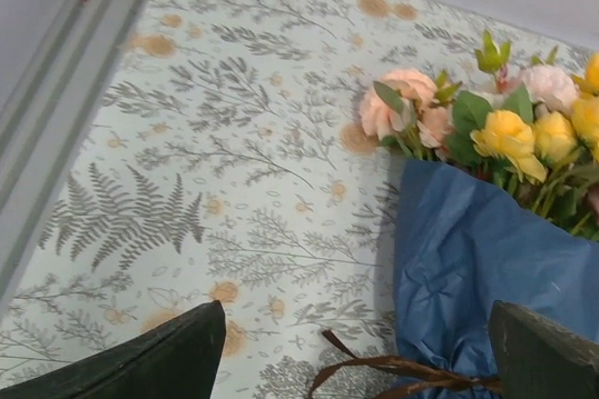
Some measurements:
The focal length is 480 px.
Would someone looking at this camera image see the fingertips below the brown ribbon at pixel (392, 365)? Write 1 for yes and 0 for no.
0.
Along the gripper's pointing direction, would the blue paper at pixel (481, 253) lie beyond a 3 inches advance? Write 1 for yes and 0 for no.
1
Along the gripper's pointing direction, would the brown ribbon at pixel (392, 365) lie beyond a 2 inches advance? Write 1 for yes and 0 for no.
1
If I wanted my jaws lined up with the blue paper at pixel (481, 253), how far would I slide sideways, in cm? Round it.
9 centimeters to the right.
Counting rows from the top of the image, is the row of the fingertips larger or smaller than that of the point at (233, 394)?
Smaller.
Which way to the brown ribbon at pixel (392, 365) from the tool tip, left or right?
Right.
